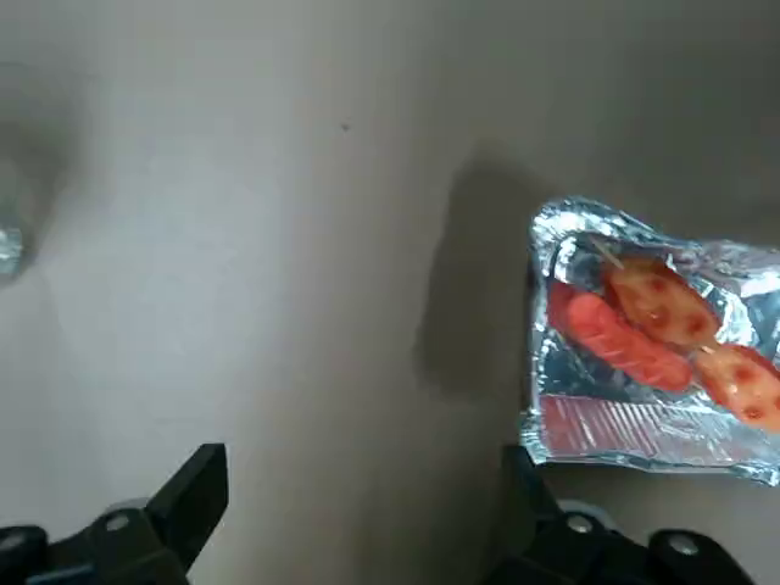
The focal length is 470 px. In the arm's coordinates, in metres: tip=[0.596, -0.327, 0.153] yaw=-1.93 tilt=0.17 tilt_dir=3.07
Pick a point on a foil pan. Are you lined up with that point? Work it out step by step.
Foil pan: pixel (591, 414)
Spot straight below the gripper: (371, 309)
Gap right in the image ≈ 0.147 m
Gap up in the image ≈ -0.073 m
Image right, in the arm's axes = (cos(yaw), sin(yaw)) = (cos(-1.93), sin(-1.93)) = (-0.352, -0.936)
Image up, in the arm's axes = (-sin(yaw), cos(yaw)) = (0.936, -0.352)
Move = gap right · image right + gap up · image up = 0.147 · (-0.352, -0.936) + (-0.073) · (0.936, -0.352) = (-0.120, -0.112) m
Target = tip + move = (0.596, -0.327) + (-0.120, -0.112) = (0.476, -0.439) m
Distance to move = √((-0.120)² + (-0.112)²) = 0.164 m
Lined up (within 0.02 m)? 0.164 ≥ 0.02, so no
